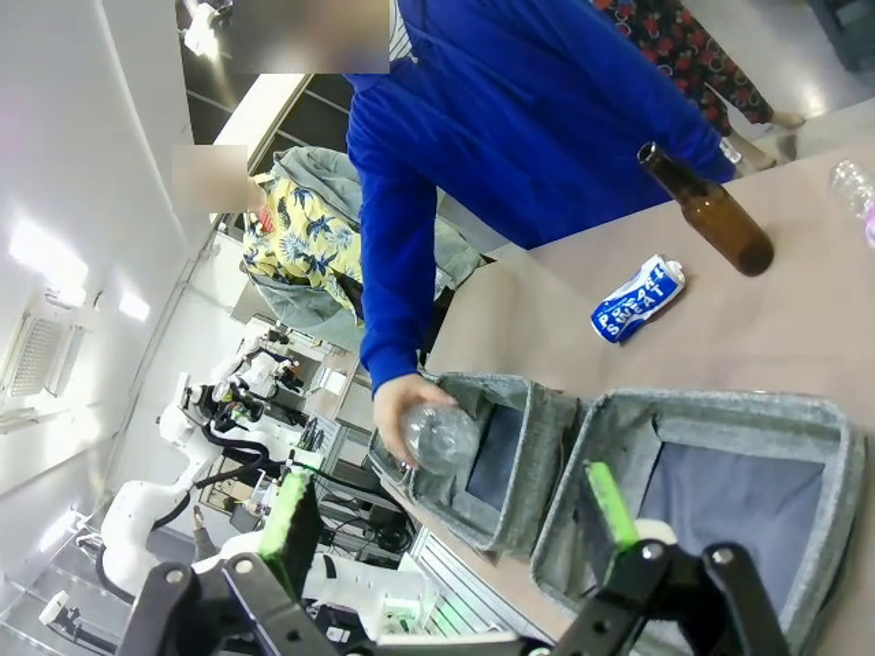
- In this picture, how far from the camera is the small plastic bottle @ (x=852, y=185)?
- 35.6 centimeters
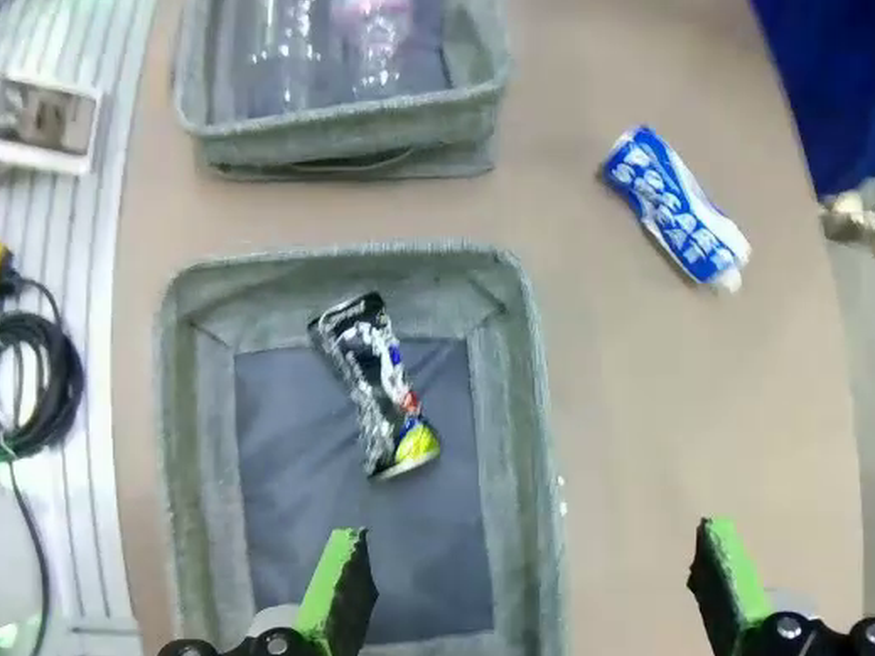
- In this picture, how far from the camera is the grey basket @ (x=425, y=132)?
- 36.9 centimeters
